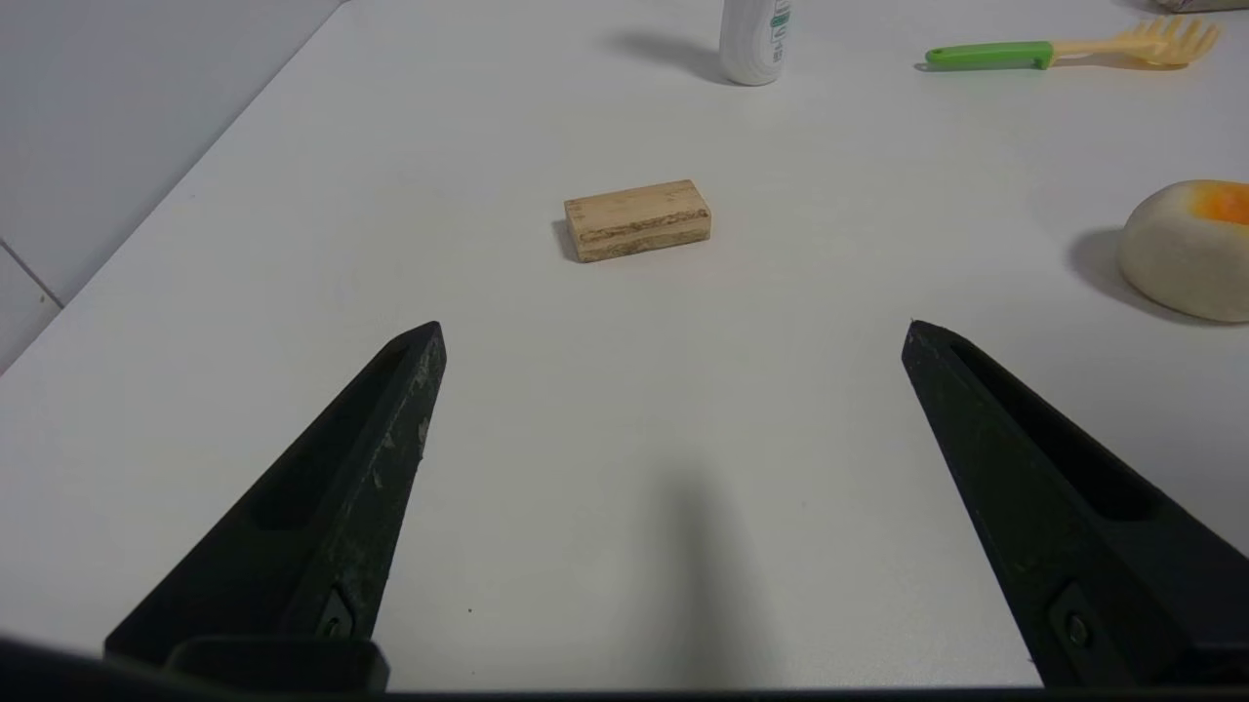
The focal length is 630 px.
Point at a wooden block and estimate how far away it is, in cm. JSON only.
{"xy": [636, 218], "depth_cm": 32.3}
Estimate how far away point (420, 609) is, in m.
0.21
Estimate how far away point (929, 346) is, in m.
0.13
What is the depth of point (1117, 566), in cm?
8.0
